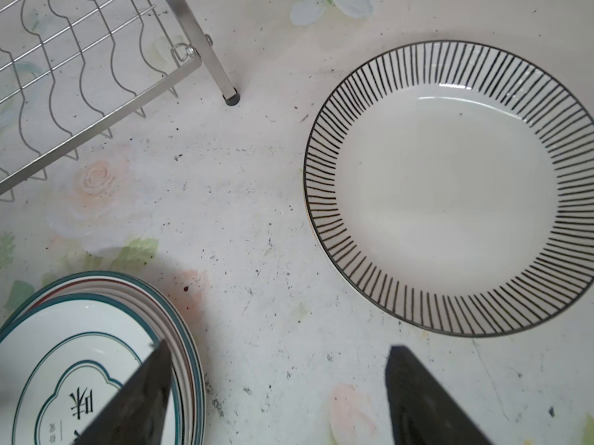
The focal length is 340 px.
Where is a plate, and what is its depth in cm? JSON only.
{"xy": [463, 180], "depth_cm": 26.3}
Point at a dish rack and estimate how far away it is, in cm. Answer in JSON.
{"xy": [16, 74], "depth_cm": 40.8}
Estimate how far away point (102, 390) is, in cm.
25.6
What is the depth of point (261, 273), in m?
0.29
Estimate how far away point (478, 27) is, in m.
0.33
